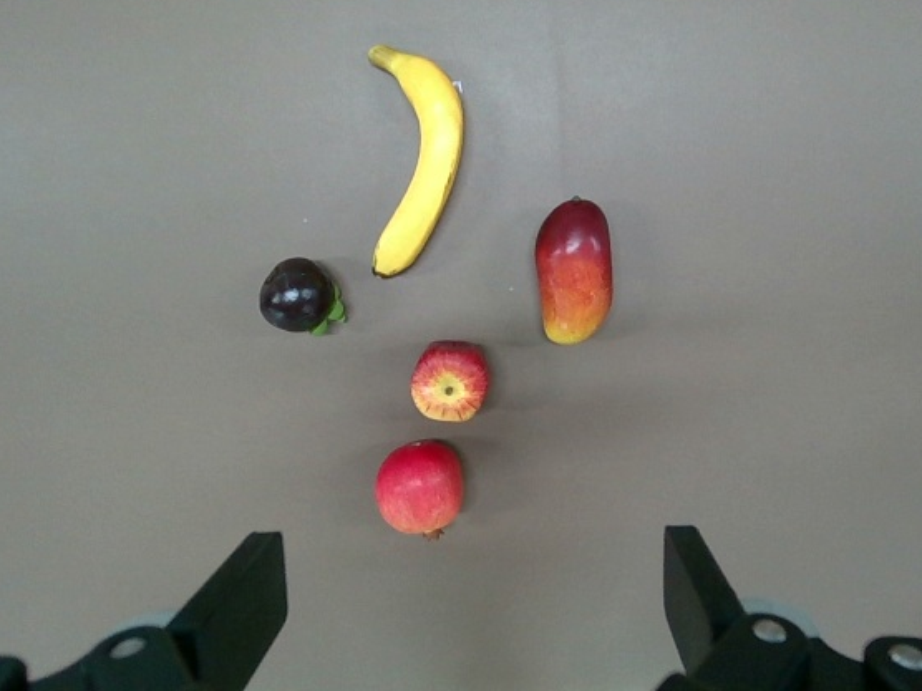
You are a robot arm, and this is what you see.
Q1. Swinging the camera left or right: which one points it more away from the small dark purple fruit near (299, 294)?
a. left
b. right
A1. b.

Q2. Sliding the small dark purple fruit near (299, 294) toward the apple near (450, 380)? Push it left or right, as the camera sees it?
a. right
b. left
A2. a.

